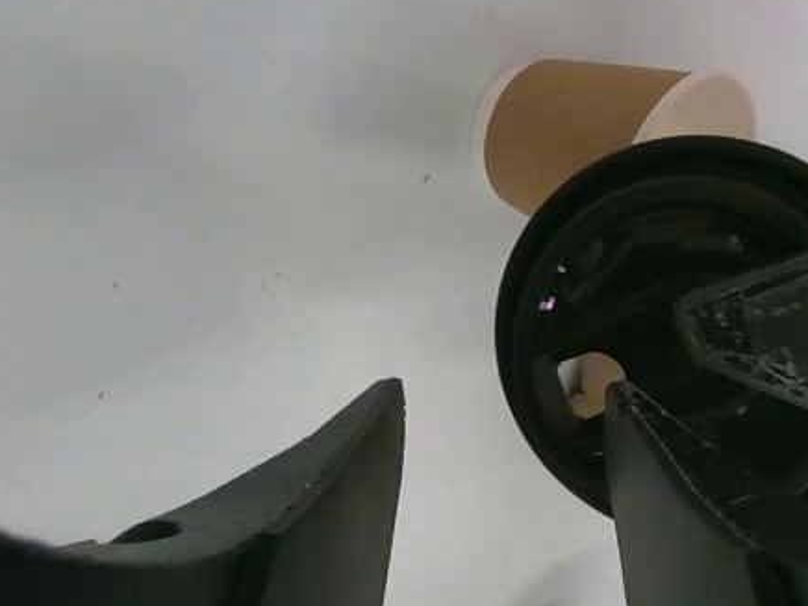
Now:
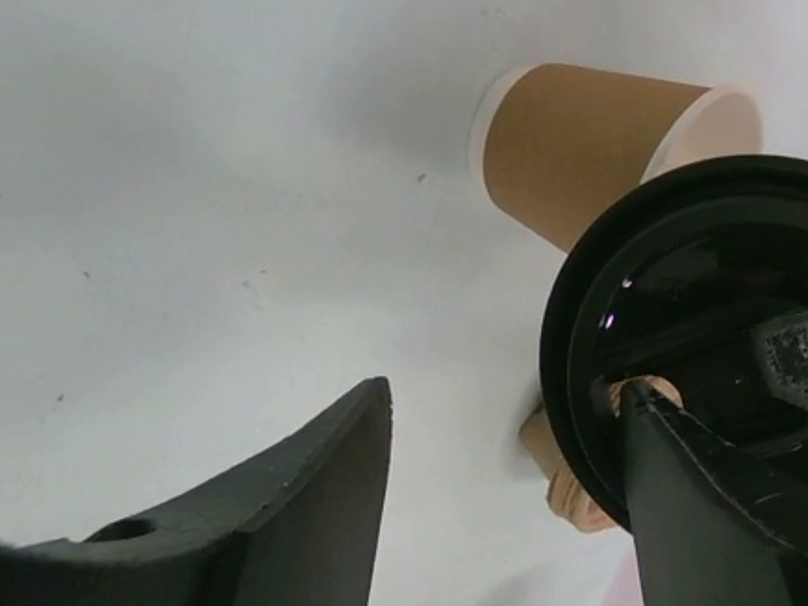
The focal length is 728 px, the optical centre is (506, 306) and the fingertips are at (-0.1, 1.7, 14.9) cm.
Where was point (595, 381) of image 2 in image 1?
[540, 360]
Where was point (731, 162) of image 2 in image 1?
[663, 144]
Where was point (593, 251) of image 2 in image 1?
[537, 237]
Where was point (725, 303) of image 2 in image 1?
[657, 279]
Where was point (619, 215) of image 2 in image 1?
[559, 202]
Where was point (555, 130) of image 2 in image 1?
[546, 124]
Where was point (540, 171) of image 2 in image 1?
[534, 163]
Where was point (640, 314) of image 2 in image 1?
[580, 295]
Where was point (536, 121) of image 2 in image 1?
[529, 116]
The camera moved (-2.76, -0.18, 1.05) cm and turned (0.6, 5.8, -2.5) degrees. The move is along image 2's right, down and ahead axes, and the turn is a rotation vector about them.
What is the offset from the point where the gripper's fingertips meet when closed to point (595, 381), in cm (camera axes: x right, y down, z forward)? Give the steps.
Match in image 1: (540, 360)
Lens distortion: small
Corrected for the turn = (540, 360) rotated by (-0.6, -5.8, 2.5) degrees = (464, 368)
Parallax in x = 464 − 595 = -131 px
Pixels from centre = 464 − 506 = -42 px
Depth = (focal length × move right − pixels from centre × move ahead) ÷ parallax = (728 × (-2.76) − (-42) × 1.05) ÷ (-131) = (-2009.28 − (-44.1)) ÷ (-131) = -1965.18 ÷ (-131) = 15.0 cm
Right of the camera = (x − centre x) × depth ÷ focal length = (595 − 506) × 15.0 ÷ 728 = 1.8 cm
Down from the camera = (y − centre y) × depth ÷ focal length = (381 − 306) × 15.0 ÷ 728 = 1.5 cm
From the fingertips = (right, down, depth) − fingertips = (1.8, 1.5, 15.0) − (-0.1, 1.7, 14.9) = (1.9, -0.2, 0.1) cm
Between the fingers? yes
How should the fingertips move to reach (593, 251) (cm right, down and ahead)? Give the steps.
Match in image 1: (537, 237)
Lens distortion: small
Corrected for the turn = (537, 237) rotated by (-0.6, -5.8, 2.5) degrees = (466, 244)
Parallax in x = 466 − 593 = -127 px
Pixels from centre = 466 − 506 = -40 px
Depth = (focal length × move right − pixels from centre × move ahead) ÷ parallax = (728 × (-2.76) − (-40) × 1.05) ÷ (-127) = (-2009.28 − (-42)) ÷ (-127) = -1967.28 ÷ (-127) = 15.5 cm
Right of the camera = (x − centre x) × depth ÷ focal length = (593 − 506) × 15.5 ÷ 728 = 1.9 cm
Down from the camera = (y − centre y) × depth ÷ focal length = (251 − 306) × 15.5 ÷ 728 = -1.2 cm
From the fingertips = (right, down, depth) − fingertips = (1.9, -1.2, 15.5) − (-0.1, 1.7, 14.9) = (2.0, -2.9, 0.6) cm
Between the fingers? no
